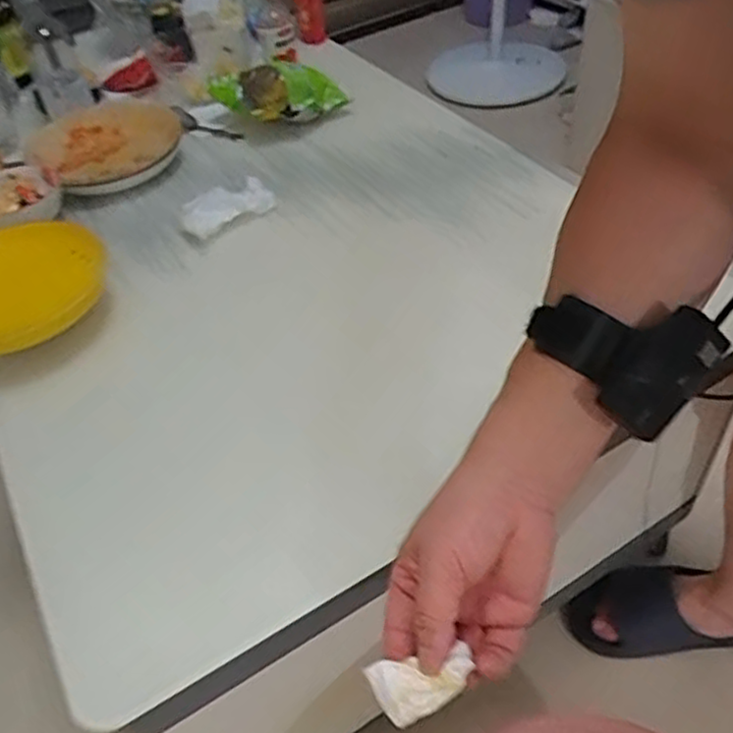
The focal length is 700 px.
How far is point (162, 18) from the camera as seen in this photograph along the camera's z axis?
990 millimetres

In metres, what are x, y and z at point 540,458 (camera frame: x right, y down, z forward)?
(0.099, 0.052, 0.396)

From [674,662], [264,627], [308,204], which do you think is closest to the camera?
[264,627]

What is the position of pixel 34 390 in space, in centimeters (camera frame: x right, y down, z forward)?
(-31.8, 2.3, 67.0)

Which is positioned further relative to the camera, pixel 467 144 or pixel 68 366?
pixel 467 144

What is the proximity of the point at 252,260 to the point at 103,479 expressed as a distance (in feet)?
0.98

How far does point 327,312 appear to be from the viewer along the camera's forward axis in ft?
2.66

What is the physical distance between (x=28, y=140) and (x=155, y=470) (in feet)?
1.45

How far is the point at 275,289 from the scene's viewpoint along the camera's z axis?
817 mm

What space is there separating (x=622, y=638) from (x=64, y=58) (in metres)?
1.03

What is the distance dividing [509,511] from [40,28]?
824 millimetres

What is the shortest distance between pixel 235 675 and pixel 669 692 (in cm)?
70.2

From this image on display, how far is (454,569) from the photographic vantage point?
379 mm

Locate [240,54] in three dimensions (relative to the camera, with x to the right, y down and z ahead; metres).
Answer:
(-0.183, -0.452, 1.012)

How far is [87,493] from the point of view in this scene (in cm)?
70.5

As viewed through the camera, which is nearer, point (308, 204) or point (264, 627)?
point (264, 627)

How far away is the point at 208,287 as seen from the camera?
807 mm

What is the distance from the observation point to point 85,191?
811mm

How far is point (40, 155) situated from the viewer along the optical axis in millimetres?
827

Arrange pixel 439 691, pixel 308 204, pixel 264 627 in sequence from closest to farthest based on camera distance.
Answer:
pixel 439 691, pixel 264 627, pixel 308 204

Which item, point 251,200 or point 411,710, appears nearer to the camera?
point 411,710

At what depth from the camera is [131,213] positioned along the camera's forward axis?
82.4cm

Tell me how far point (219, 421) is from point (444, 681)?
45.2 centimetres
